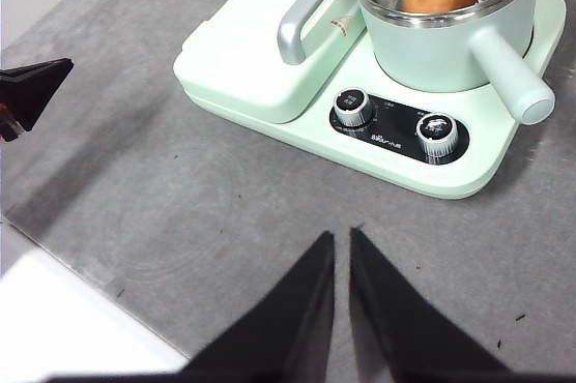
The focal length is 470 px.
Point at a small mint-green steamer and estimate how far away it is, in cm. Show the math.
Location: (472, 47)
Edge pixels: (366, 23), (534, 8)
Size in pixels = √((534 - 366)² + (23 - 8)²) = 169 px
True size ≈ 14.0 cm
Distance = focal length × true size / size in pixels = 470 × 14.0 / 169 = 38.9 cm
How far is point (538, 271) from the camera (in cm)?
36.8
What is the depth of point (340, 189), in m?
0.458
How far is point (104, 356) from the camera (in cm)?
41.6
